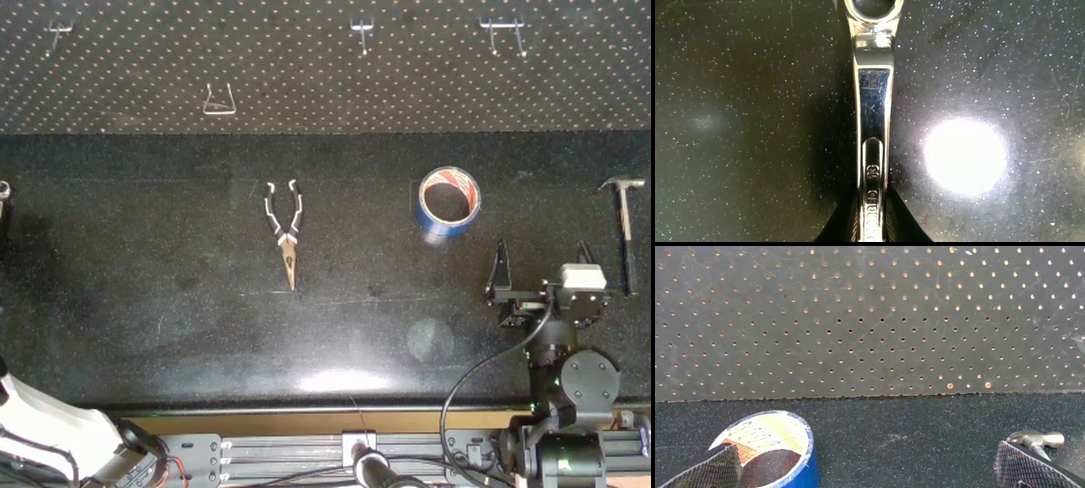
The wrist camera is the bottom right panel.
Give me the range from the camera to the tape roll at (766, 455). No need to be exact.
About 28 cm

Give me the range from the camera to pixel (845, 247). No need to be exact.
About 29 cm

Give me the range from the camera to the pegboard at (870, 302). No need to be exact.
About 32 cm

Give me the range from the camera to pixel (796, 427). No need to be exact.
About 26 cm

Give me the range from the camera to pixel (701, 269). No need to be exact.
About 30 cm

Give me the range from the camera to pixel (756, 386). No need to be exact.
About 35 cm

